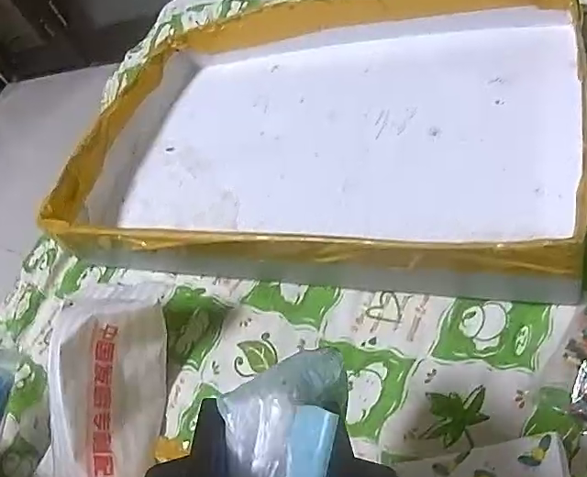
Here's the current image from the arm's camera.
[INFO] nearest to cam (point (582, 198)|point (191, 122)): point (582, 198)
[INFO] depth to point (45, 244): 39.4 cm
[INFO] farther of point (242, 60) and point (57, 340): point (242, 60)
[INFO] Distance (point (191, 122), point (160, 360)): 19.1 cm
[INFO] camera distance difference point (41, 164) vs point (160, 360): 140.5 cm
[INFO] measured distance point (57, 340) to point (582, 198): 22.2 cm
